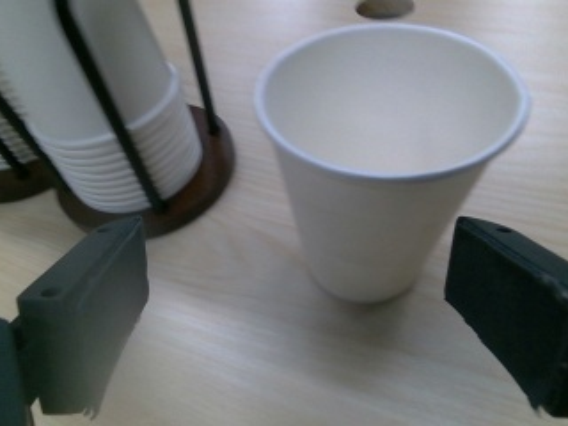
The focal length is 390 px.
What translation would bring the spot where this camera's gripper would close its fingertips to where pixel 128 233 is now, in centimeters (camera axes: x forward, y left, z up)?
(-2.5, 3.8, 0.4)

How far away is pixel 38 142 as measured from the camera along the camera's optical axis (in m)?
0.19

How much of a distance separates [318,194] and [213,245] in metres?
0.10

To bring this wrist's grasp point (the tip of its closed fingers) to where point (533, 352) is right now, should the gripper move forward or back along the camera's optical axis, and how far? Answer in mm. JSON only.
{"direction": "back", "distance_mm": 38}

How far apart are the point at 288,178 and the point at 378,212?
29 mm

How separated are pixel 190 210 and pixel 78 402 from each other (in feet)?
0.45

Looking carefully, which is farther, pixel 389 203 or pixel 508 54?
pixel 508 54

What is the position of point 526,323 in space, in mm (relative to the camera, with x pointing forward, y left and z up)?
(76, -46, -21)

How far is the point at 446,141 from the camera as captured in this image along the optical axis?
0.14 metres

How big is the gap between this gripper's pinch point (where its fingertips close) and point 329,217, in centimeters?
1.4

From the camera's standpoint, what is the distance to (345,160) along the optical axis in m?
0.16

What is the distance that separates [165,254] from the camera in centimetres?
19.5

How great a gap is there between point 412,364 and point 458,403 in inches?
0.77

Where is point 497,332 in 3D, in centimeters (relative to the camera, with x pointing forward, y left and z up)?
(8.4, -4.5, -2.5)

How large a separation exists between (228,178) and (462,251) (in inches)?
5.82

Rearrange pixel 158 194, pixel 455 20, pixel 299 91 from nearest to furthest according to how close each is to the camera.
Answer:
pixel 299 91
pixel 158 194
pixel 455 20

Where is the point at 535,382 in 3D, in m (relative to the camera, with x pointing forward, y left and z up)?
(0.074, -0.047, -0.032)

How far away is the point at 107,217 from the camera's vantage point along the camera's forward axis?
199mm

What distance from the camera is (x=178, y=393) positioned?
0.500ft

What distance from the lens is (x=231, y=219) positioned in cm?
20.6

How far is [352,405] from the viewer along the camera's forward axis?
14.5cm

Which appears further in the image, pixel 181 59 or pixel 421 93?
pixel 181 59

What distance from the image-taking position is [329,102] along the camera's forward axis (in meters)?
0.15

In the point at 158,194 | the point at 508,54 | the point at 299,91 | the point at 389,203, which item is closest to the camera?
the point at 389,203

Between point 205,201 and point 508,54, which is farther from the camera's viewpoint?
point 508,54

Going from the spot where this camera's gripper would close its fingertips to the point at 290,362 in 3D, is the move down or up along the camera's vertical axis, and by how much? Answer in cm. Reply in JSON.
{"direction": "down", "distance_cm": 5.3}
